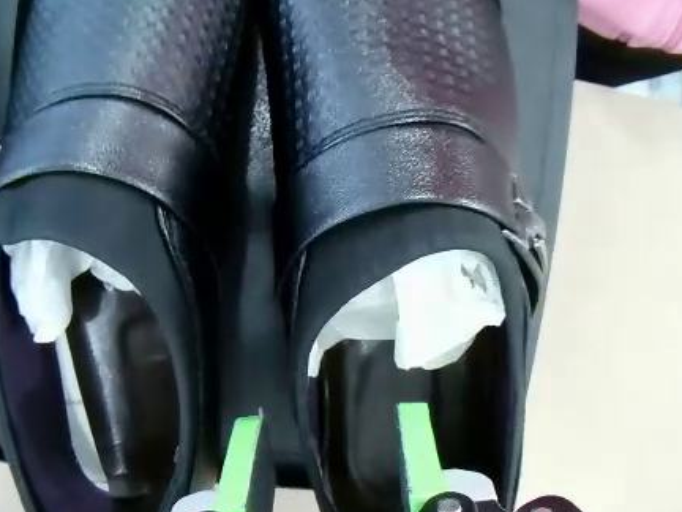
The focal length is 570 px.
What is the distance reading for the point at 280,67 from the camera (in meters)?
0.166

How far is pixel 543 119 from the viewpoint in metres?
0.218

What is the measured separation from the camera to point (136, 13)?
5.89 inches

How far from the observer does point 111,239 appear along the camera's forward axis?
12.6 cm

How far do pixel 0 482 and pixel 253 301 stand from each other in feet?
0.703

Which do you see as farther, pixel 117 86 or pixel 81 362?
pixel 81 362

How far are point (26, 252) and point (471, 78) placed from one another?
5.40 inches

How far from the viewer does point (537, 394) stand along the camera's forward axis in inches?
12.25

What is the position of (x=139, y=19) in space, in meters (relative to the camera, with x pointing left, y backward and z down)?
(0.057, -0.149, -0.069)

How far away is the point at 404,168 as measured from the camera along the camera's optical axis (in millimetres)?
136

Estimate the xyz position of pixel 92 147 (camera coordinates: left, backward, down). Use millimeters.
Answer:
(60, -128, -27)

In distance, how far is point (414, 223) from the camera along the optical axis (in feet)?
0.433

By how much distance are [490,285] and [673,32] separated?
34.0 centimetres

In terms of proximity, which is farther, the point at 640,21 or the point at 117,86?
the point at 640,21

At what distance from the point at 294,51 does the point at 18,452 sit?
148 mm

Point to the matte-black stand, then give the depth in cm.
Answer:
[537,41], 21.2 cm

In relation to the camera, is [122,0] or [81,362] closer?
[122,0]

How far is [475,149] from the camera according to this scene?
14.2 centimetres
